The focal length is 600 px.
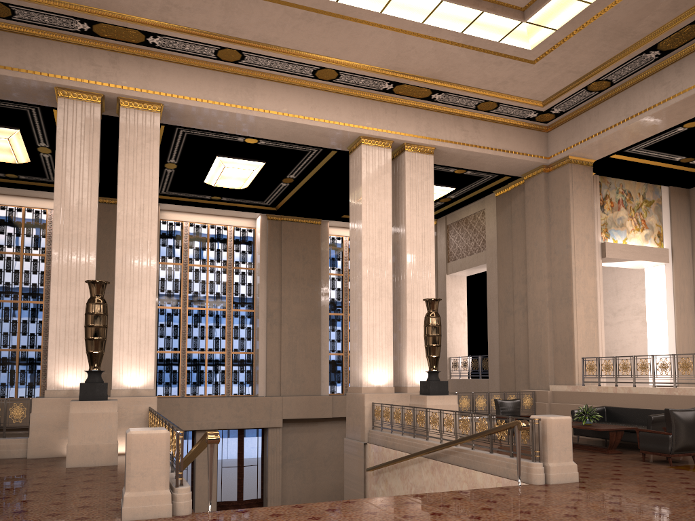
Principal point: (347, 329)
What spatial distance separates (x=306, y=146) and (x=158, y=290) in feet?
24.0

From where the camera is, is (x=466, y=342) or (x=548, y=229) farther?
(x=466, y=342)

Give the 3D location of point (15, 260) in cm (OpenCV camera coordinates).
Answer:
(-920, -191, 1657)

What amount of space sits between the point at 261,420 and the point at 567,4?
1291 cm

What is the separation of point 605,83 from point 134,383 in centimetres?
1091

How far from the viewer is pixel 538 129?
558 inches

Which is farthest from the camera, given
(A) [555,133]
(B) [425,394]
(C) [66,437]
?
(A) [555,133]

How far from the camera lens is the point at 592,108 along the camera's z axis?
1297 centimetres

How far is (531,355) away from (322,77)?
26.2ft

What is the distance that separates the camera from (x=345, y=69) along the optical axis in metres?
11.6

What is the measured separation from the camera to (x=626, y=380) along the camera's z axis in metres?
19.0

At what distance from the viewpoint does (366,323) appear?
485 inches

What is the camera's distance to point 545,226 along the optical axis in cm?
1426

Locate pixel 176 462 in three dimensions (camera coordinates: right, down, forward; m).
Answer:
(-1.64, 1.29, 5.75)

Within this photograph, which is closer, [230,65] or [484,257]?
[230,65]

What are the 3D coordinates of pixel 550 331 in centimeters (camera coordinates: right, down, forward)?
(479, 5, 1409)

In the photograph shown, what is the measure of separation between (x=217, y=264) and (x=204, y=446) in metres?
13.0

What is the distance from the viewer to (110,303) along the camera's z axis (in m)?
16.8

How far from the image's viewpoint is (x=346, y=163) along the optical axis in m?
14.2

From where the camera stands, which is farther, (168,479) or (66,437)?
(66,437)

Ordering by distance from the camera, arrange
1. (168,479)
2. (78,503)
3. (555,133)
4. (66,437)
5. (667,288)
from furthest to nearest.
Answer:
(667,288), (555,133), (66,437), (78,503), (168,479)

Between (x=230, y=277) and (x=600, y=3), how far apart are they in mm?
12492

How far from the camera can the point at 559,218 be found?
14008 millimetres
